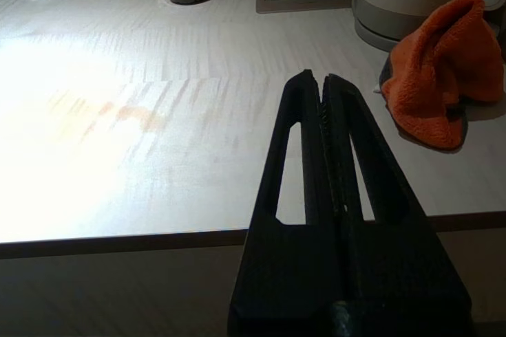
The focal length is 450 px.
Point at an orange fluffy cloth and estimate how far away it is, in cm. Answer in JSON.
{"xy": [444, 67], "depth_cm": 37.6}
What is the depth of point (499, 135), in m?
0.387
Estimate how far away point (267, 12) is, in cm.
59.8
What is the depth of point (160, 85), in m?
0.476
